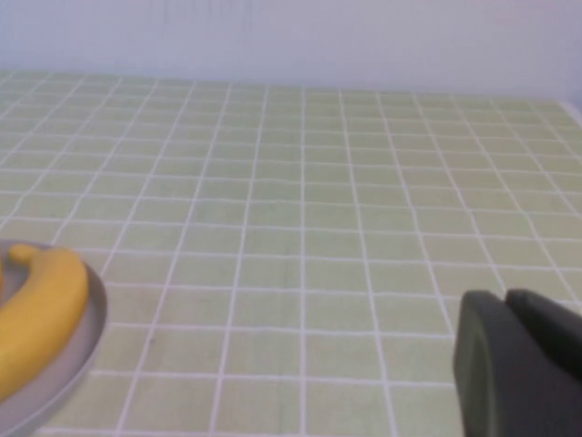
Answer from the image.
How far into the scene is pixel <290, 358>, counting from the camera? I need it in centimetres.
Answer:
Approximately 35.6 cm.
Give me the depth of pixel <180, 197>. I need it in centimetres.
Answer:
Approximately 51.5 cm.
How far into the scene is pixel <423, 352>, counting from the camera? I need it in centimetres.
Answer:
Approximately 36.6 cm.
Estimate the real-world distance between pixel <180, 197> and pixel <419, 414>. I need it in centimetres.
Answer:
Approximately 29.1 cm.
is pixel <176, 325> more distant from the lens than pixel <419, 414>
Answer:
Yes.
Estimate, in the real 3D scene, the distance from pixel <176, 325> to pixel <88, 131>. I need it in centimetres.
Answer:
Approximately 33.2 cm.
How much distance separates the camera from pixel <56, 164>? I need it in centimetres.
Answer:
Approximately 55.5 cm.
Q: distance between pixel <423, 352> and pixel <290, 358>? I need it in centimetres.
Answer:
Approximately 8.7 cm.
